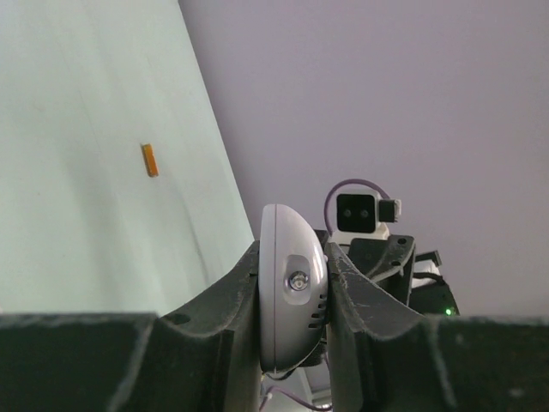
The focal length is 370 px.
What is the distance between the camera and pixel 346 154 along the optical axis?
817mm

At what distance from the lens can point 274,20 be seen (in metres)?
0.847

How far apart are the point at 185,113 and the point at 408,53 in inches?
19.42

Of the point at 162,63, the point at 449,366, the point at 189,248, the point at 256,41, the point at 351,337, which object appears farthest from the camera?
the point at 256,41

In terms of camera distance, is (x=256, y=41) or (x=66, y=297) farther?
(x=256, y=41)

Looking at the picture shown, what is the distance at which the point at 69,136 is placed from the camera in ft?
1.204

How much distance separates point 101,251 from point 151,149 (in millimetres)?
182

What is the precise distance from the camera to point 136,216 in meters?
0.431

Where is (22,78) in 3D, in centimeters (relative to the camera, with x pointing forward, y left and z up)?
(33.6, 21.8, 11.1)

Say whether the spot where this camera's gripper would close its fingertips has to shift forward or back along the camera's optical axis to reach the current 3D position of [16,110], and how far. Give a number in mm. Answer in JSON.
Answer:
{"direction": "forward", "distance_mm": 169}

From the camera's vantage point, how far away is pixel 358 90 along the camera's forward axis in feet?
2.653

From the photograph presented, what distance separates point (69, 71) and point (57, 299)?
24.2 centimetres

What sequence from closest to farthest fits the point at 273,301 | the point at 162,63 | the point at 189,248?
the point at 273,301, the point at 189,248, the point at 162,63

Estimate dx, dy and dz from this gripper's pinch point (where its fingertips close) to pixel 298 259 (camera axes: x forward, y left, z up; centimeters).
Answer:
(-4.7, 0.3, 0.4)

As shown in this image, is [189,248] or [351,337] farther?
[189,248]

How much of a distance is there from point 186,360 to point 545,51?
95.0 centimetres

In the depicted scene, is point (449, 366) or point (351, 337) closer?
point (449, 366)

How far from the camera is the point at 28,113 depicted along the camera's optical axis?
1.082ft

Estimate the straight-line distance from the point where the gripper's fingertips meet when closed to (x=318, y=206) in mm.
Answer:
691

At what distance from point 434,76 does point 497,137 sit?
0.187 metres

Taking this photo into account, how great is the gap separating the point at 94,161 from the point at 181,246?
162 millimetres

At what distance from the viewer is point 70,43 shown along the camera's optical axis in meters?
0.419

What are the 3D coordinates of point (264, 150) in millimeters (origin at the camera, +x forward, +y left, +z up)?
(857, 21, 127)

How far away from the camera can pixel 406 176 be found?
2.595ft

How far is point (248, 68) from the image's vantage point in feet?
2.830

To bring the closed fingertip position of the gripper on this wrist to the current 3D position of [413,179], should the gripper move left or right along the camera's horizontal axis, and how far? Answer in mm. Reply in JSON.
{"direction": "right", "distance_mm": 295}

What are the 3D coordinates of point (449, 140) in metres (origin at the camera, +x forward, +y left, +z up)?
(0.769, -0.378, 0.142)
